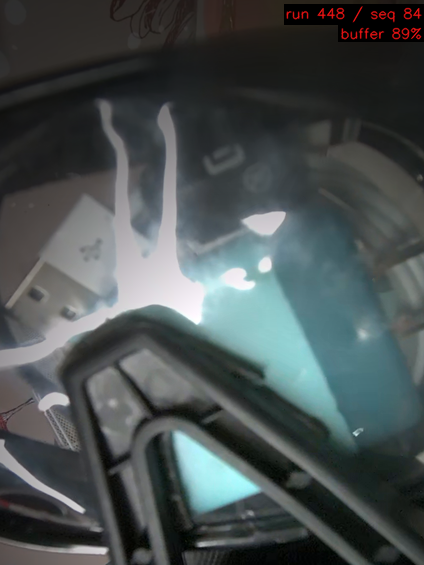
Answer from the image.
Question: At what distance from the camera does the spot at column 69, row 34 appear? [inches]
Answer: ~24.3 inches

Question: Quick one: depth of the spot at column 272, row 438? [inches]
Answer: ~2.1 inches

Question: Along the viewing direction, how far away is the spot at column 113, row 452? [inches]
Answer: ~2.3 inches

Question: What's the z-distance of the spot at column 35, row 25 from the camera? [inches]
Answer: ~23.4 inches

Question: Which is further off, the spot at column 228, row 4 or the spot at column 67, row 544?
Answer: the spot at column 228, row 4

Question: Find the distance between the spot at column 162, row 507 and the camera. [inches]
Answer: ~2.3 inches

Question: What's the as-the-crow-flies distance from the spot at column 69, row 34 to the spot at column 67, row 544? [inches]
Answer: ~26.2 inches

